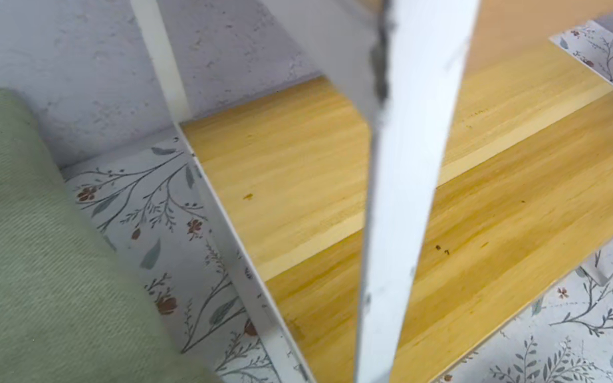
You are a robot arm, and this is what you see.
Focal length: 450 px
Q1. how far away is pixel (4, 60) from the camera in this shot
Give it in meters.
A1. About 0.440 m.

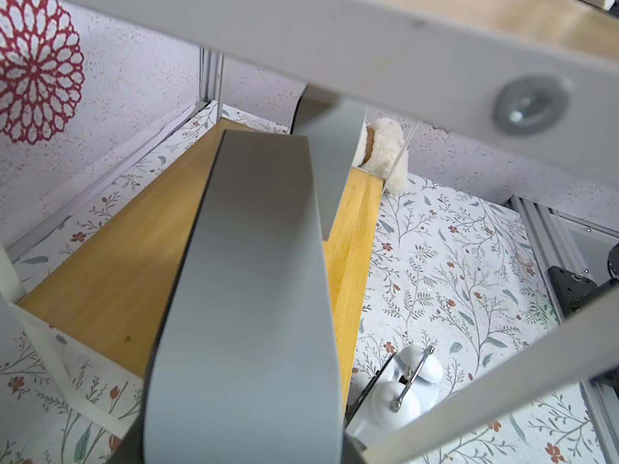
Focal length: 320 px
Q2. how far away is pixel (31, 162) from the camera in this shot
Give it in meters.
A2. About 0.345 m.

